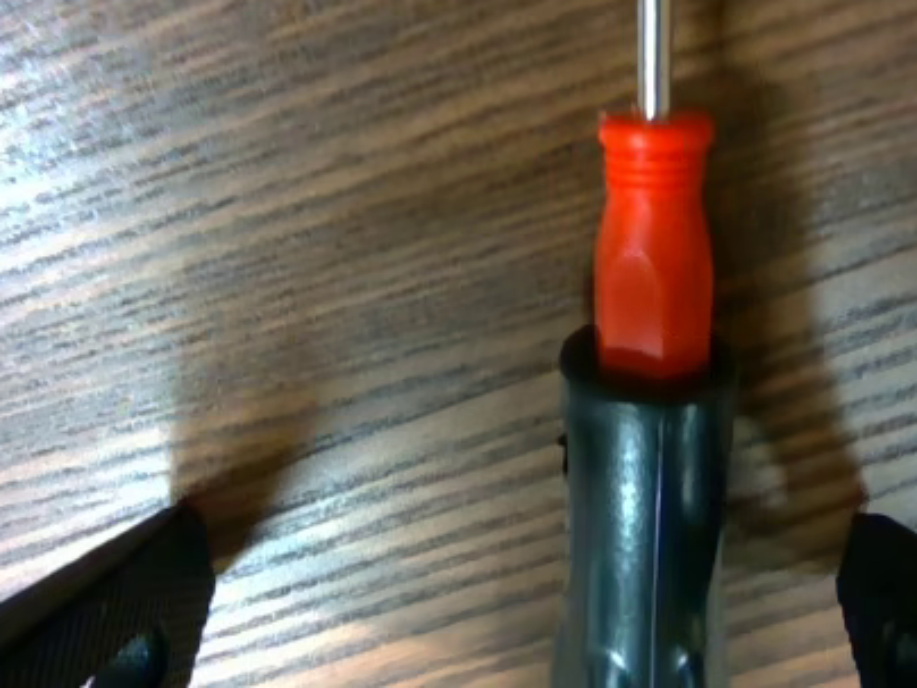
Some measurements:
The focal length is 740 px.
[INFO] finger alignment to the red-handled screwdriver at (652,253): 1.2 cm to the right / 4.5 cm up
